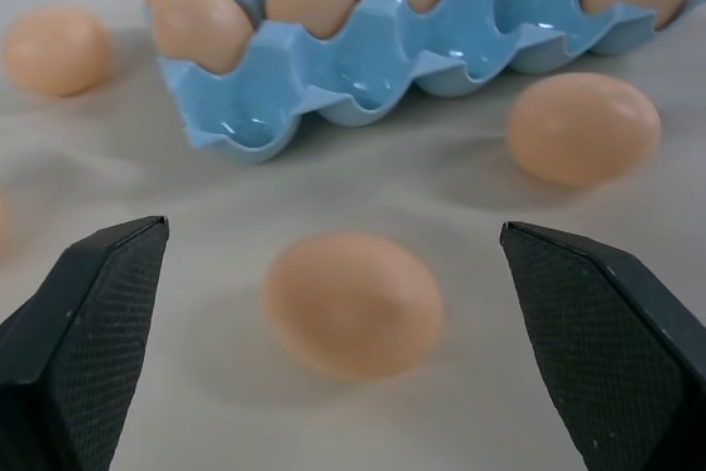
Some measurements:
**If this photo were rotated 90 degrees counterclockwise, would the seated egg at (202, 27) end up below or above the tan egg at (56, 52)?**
Above

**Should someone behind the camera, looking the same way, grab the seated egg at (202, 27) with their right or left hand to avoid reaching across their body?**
Left

